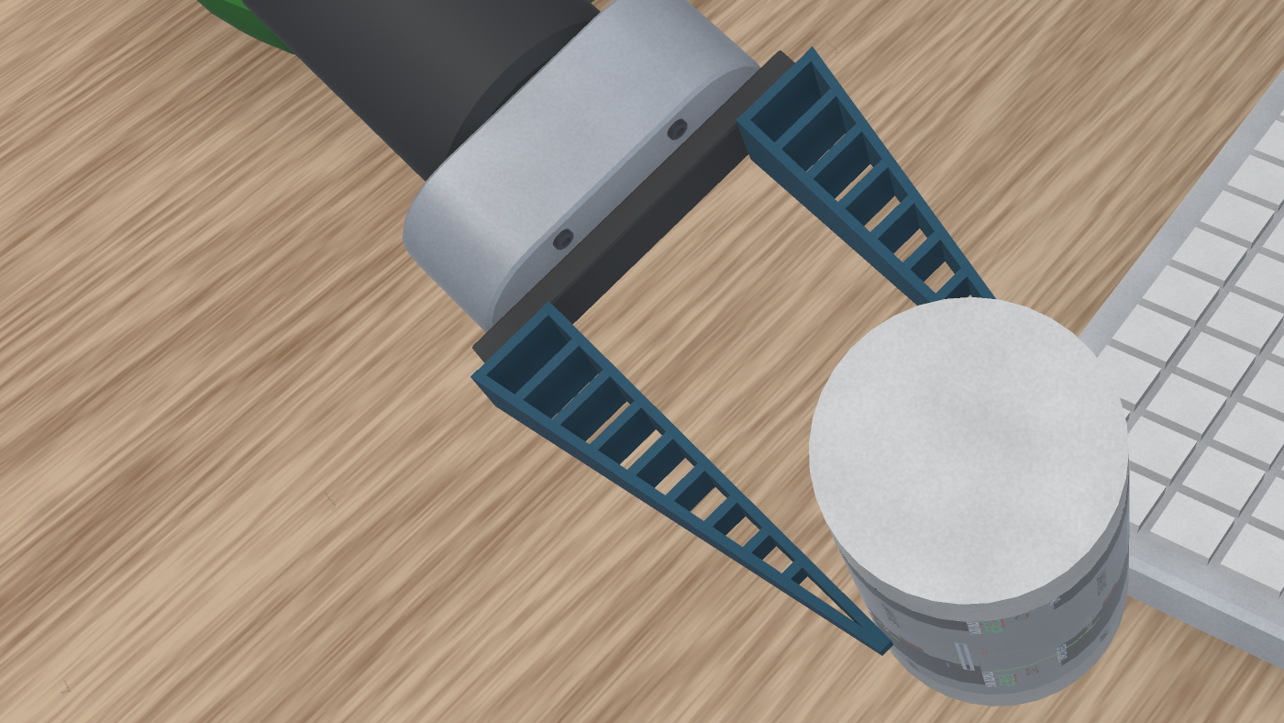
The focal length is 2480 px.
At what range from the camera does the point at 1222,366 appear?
661mm

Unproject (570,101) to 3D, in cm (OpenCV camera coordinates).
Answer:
(-1.5, -5.6, 53.0)

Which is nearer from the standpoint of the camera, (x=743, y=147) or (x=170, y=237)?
(x=743, y=147)

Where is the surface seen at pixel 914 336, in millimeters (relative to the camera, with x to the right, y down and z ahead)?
(49, -5, 445)

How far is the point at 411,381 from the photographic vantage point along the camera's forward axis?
2.220ft

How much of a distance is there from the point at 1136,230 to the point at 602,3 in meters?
0.190

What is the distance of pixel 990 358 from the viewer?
1.447 ft

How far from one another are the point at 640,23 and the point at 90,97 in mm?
283

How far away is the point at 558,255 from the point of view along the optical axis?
533 mm

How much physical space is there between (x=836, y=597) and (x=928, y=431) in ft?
0.256

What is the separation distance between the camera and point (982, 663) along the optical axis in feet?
1.579

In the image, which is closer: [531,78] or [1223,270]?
[531,78]

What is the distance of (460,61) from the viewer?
53.4 centimetres

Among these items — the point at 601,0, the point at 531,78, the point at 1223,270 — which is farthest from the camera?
the point at 601,0

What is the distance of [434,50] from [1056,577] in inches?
7.51

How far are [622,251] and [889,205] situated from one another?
0.676 feet

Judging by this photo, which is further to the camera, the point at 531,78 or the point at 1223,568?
the point at 1223,568

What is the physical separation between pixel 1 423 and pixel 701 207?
8.23 inches

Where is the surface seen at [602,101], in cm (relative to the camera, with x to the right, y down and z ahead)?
(-0.9, -5.5, 52.9)

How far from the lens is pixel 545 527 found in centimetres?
64.0

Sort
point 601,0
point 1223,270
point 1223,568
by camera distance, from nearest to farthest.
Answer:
1. point 1223,568
2. point 1223,270
3. point 601,0

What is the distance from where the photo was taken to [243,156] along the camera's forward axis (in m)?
0.742

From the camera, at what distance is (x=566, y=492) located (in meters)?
0.649
